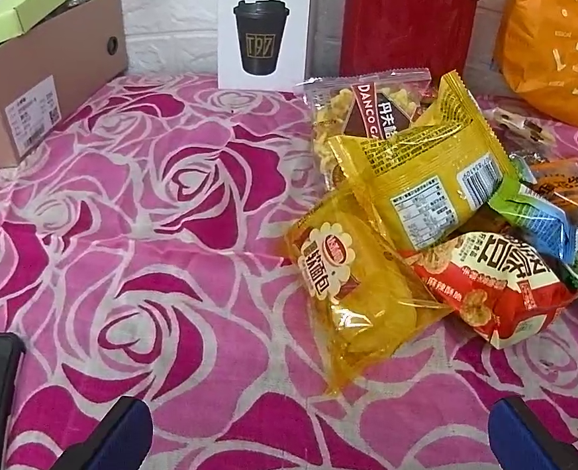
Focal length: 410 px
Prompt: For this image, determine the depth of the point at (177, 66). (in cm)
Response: It's 52.1 cm away.

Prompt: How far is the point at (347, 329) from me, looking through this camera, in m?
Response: It's 0.181 m away.

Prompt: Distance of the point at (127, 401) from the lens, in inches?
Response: 3.8 in, roughly.

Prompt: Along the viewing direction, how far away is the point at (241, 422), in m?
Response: It's roughly 0.177 m from the lens.

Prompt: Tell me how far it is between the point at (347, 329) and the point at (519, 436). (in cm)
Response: The distance is about 10.6 cm.

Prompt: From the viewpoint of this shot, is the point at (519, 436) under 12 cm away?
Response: Yes.

